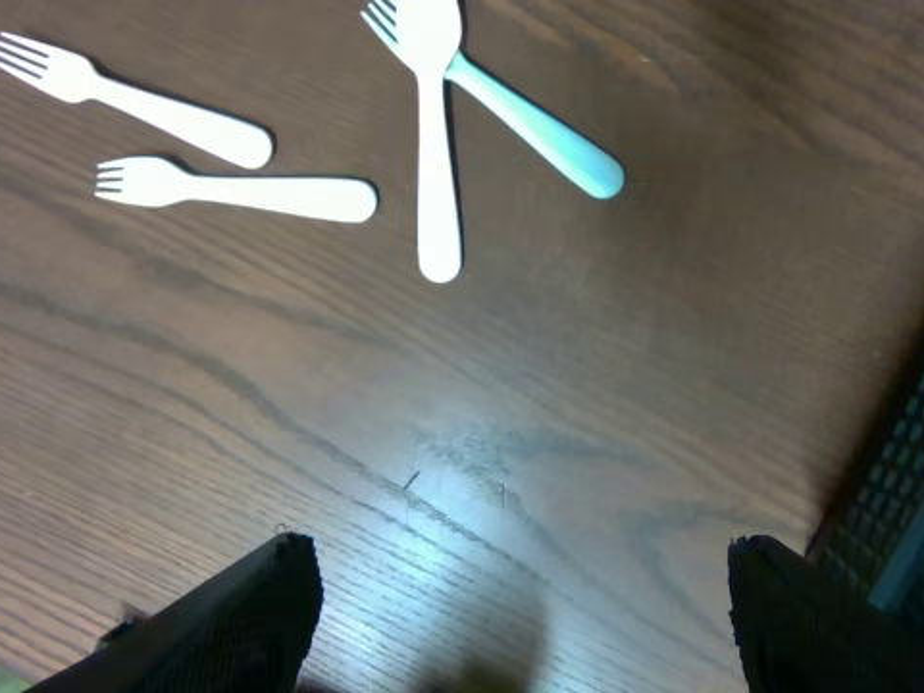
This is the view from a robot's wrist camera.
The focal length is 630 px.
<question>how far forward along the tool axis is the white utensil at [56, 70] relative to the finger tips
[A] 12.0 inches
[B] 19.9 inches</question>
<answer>A</answer>
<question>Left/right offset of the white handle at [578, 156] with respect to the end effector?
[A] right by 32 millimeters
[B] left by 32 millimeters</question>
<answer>A</answer>
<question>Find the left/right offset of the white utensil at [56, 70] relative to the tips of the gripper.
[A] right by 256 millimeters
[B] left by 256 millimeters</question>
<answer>B</answer>
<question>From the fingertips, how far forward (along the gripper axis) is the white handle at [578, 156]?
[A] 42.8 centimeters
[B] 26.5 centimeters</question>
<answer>B</answer>
